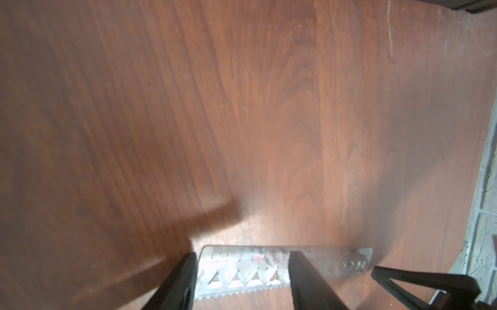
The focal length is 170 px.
> Before grasping, in my camera's picture, do I need to go up or down to point straight at the ruler? Tell me briefly.
Down, in its own frame.
> Relative to my fingertips, how far to the side is the ruler? Tell me briefly.
For the ruler: 0.6 centimetres to the left.
> What's the approach distance from the fingertips to the ruler? Tell me briefly.
About 0.7 centimetres, forward only.
